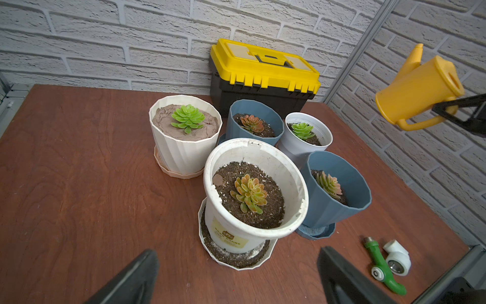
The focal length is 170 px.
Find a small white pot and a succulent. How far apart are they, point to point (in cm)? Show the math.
Small white pot: pixel (237, 148), depth ≈ 30.9 cm
Succulent: pixel (252, 195), depth ≈ 27.2 cm
Gap across the image ≈ 7.6 cm
Depth gap = 30.9 − 27.2 = 3.7 cm
Straight-line distance = √(gap across the image² + depth gap²) = √(7.6² + 3.7²) = 8.5 cm
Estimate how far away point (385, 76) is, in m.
0.715
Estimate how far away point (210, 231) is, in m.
0.305
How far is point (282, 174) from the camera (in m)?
0.316
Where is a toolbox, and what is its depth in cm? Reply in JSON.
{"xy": [272, 77], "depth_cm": 51.3}
